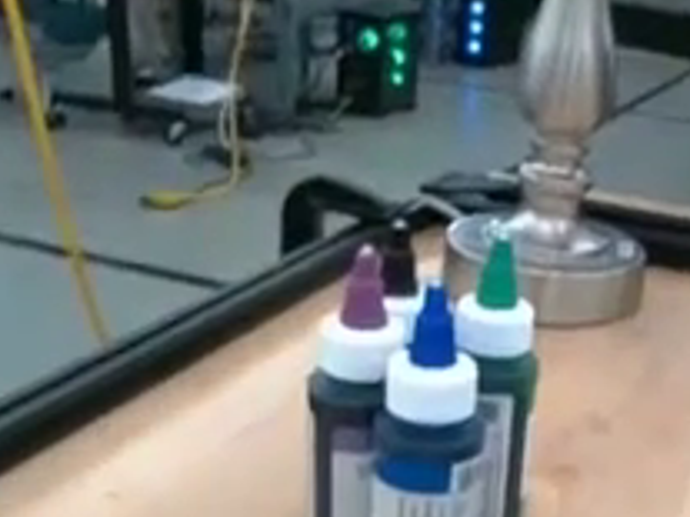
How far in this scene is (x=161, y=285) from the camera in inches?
113.73

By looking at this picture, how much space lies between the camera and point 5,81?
491.2 centimetres

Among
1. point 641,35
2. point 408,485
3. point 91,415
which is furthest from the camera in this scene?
point 641,35

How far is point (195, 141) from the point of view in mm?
4103

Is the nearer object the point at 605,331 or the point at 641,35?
the point at 605,331

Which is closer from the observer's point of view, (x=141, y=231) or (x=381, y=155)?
(x=141, y=231)

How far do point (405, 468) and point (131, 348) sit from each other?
0.23m

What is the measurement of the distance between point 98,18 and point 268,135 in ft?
2.31

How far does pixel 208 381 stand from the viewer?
532 millimetres

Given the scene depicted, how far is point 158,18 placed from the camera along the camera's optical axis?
4.05 m

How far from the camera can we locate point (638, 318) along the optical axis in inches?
24.49

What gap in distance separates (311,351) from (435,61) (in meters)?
4.89

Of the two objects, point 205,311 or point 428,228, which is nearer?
point 205,311

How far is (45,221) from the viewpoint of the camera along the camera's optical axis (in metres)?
3.30

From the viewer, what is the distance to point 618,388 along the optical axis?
1.738ft

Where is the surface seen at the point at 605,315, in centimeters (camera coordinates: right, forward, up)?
(15.0, 61.3, -3.2)

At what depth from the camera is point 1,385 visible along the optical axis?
2322 millimetres

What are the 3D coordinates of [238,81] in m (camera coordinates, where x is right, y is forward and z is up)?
(-0.338, 3.984, 0.595)

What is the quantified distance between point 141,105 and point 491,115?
144.1cm

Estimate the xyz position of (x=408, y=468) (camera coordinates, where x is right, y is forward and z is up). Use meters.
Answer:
(0.019, 0.325, -0.063)

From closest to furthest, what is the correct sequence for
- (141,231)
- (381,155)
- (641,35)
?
(641,35) → (141,231) → (381,155)

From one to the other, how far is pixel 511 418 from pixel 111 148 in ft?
12.47

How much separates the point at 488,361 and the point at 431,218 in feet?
1.29
